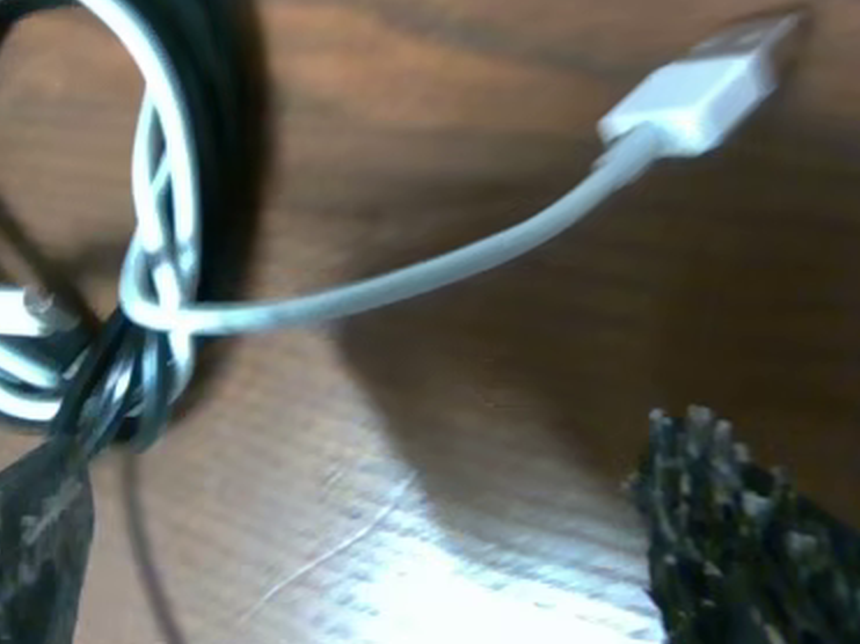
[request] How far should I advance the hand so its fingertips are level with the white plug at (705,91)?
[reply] 0.7 in
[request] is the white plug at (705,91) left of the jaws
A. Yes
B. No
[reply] B
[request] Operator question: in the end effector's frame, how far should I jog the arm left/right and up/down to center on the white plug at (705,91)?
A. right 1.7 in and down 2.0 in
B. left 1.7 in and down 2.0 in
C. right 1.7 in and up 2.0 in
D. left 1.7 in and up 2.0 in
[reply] C
